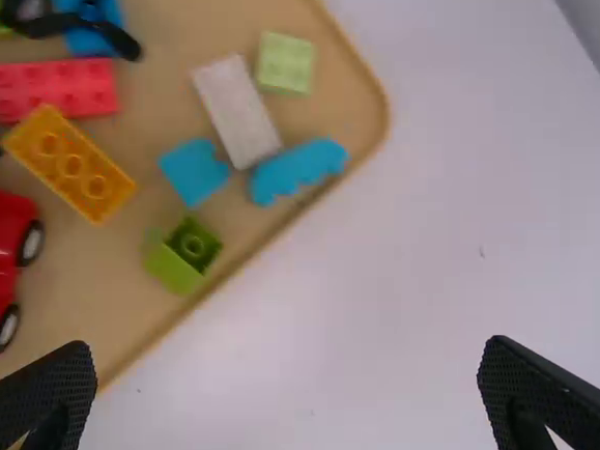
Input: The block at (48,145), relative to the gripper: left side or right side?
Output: left
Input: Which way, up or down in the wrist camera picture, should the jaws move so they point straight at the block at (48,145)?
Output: up
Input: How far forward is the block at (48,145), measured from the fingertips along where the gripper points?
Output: 0.140 meters
